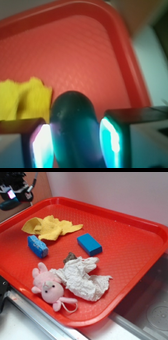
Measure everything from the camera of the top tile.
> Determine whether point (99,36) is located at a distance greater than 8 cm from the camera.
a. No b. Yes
b
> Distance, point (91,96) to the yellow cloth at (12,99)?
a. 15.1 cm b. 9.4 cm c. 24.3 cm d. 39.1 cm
b
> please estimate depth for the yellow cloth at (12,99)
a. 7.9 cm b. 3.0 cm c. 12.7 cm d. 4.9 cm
c
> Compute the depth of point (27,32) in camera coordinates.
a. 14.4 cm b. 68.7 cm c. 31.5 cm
a
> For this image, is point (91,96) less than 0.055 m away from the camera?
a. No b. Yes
a
